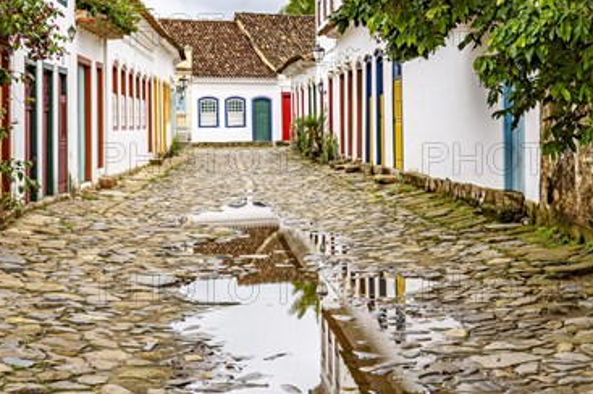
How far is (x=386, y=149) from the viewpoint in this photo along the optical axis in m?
22.9

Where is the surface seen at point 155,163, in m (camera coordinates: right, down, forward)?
(-4.04, -0.95, 30.23)

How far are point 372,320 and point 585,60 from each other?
2.59m

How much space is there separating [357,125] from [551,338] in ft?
63.7

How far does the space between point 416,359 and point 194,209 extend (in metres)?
11.1

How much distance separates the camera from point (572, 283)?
30.2 feet

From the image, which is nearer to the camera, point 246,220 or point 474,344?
point 474,344

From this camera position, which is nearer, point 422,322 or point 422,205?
point 422,322

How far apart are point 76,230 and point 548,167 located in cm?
590

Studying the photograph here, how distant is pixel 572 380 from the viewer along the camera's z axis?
6.14 metres

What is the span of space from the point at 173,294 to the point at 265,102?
139ft

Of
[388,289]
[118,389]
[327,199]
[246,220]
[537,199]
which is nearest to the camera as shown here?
[118,389]

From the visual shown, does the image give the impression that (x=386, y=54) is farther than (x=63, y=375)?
Yes

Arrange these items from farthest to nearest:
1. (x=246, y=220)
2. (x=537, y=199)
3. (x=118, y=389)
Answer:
1. (x=246, y=220)
2. (x=537, y=199)
3. (x=118, y=389)

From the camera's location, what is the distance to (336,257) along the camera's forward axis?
37.9 ft

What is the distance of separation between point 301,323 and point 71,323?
172 centimetres

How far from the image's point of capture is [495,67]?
687 centimetres

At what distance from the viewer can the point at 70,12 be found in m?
18.1

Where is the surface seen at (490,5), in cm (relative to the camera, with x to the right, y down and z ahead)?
(134, -133, 740)

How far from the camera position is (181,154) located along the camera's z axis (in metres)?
39.4

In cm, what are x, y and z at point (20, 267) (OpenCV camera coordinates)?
(-269, 68, 1019)

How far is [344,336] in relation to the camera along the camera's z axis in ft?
24.6

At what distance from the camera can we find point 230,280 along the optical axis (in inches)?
401
